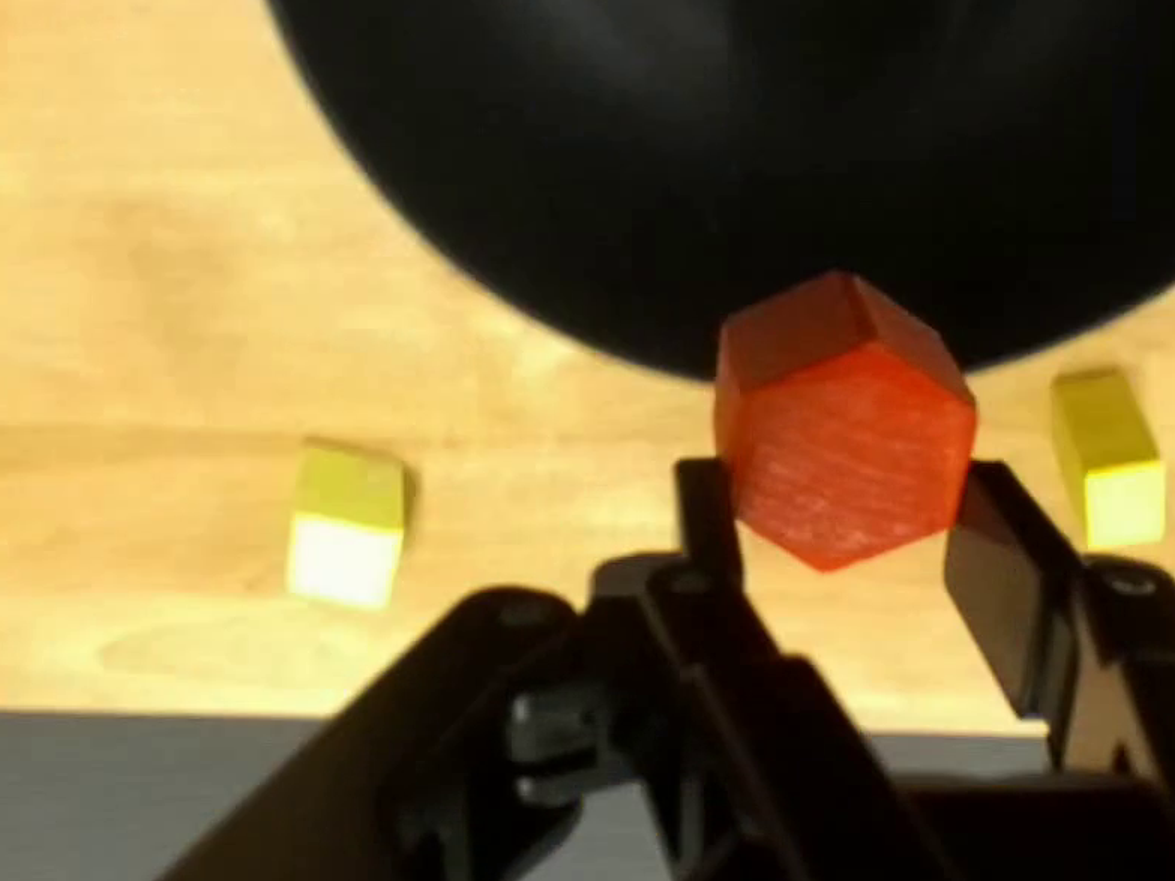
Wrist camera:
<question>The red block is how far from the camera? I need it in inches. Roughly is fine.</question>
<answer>6 in</answer>
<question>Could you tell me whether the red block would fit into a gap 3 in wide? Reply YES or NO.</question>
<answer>YES</answer>
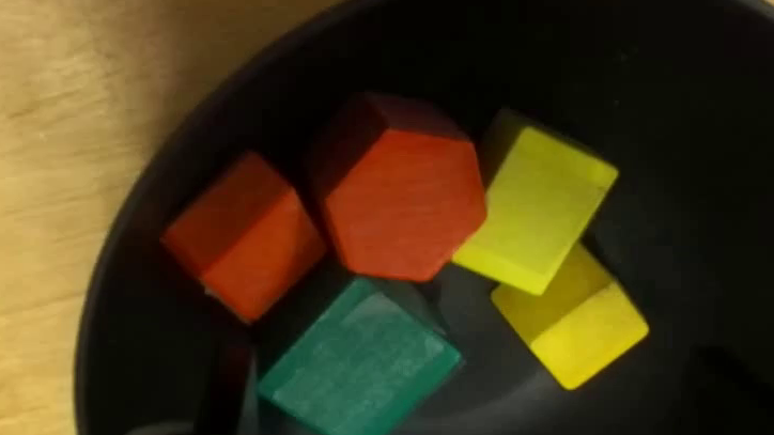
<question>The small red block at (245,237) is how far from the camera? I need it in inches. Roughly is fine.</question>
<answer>7 in</answer>
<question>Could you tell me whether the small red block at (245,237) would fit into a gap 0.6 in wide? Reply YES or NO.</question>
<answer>NO</answer>
